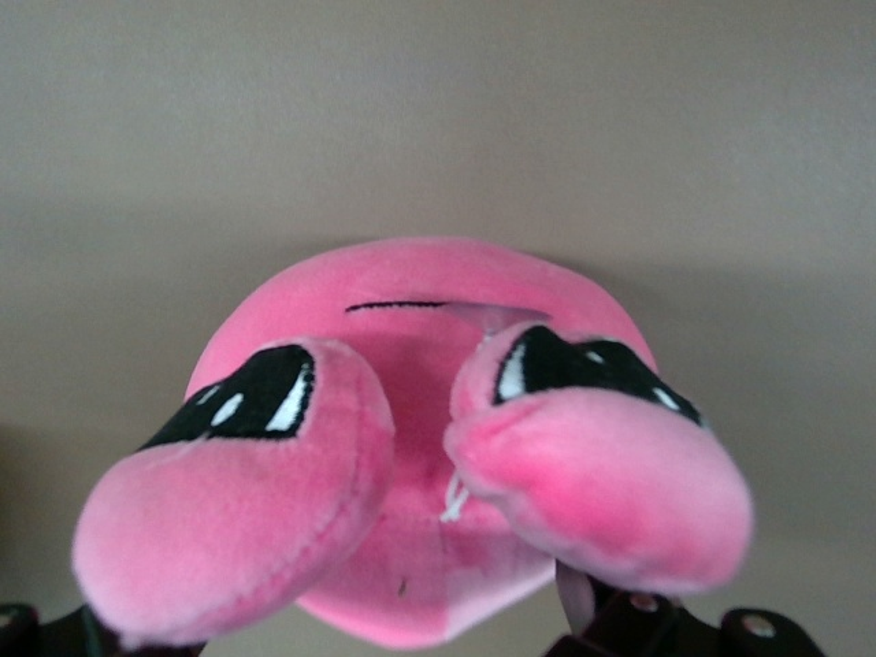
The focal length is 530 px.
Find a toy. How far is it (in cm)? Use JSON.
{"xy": [463, 475], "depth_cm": 12.6}
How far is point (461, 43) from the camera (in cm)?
23.6
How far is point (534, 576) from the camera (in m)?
0.19
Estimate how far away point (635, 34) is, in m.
0.23
